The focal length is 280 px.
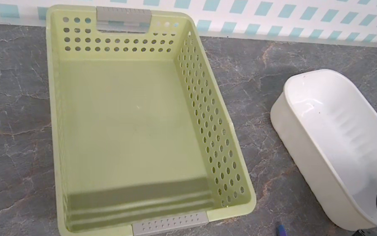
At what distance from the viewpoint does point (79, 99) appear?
40.4 centimetres

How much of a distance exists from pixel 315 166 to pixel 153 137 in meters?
0.243

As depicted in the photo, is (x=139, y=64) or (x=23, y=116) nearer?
(x=23, y=116)

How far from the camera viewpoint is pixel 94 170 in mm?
357

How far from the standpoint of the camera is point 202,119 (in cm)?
41.6

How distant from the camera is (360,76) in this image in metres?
0.675

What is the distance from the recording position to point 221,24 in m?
0.624

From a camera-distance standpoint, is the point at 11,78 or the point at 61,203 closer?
the point at 61,203

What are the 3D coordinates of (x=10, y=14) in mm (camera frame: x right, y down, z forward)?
(-304, -163, 471)

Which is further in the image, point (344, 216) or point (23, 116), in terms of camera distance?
point (344, 216)

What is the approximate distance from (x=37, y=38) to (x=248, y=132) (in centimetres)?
37.0

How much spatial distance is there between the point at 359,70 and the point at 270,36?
8.32 inches

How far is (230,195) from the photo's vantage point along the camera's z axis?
354 mm

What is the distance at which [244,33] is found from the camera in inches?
26.15

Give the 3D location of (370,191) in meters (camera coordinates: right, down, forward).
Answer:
(0.304, 0.118, 0.496)

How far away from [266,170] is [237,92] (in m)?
0.142

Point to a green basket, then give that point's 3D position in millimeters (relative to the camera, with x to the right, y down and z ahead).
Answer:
[211,126], at (31, 12, 396)

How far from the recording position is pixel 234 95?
1.686 feet
